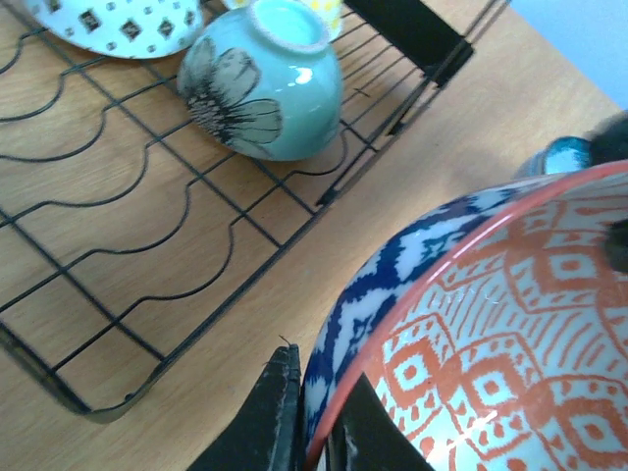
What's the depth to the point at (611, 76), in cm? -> about 63.4 centimeters
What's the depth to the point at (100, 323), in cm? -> about 19.9 centimeters
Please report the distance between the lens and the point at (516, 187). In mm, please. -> about 75 millimeters
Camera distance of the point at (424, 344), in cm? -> about 11.8 centimeters
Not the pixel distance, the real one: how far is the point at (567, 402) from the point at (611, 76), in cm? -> about 73.0 centimeters
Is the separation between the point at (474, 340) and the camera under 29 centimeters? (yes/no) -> yes
